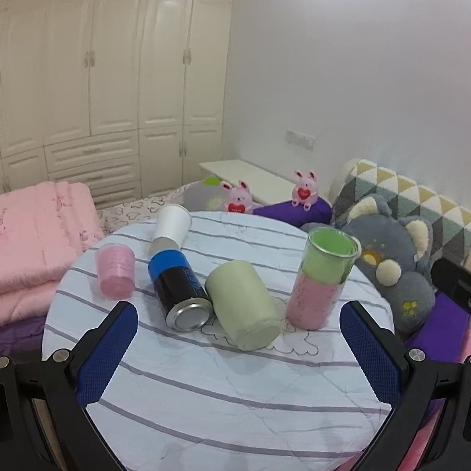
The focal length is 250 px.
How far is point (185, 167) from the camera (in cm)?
215.3
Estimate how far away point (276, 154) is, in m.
1.686
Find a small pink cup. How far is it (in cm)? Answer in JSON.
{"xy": [115, 258], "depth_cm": 33.4}
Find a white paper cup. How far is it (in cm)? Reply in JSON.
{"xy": [175, 219], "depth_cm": 44.3}
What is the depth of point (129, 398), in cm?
20.6
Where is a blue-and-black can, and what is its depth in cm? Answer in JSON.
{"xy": [186, 303], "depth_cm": 28.3}
